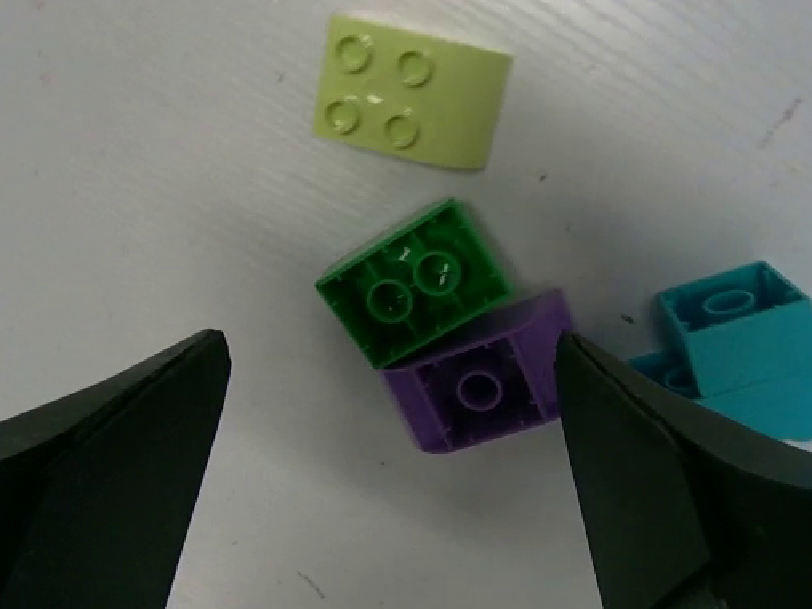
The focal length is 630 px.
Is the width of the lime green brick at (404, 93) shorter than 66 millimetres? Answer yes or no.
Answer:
yes
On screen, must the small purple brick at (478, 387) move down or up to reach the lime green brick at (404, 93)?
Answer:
up
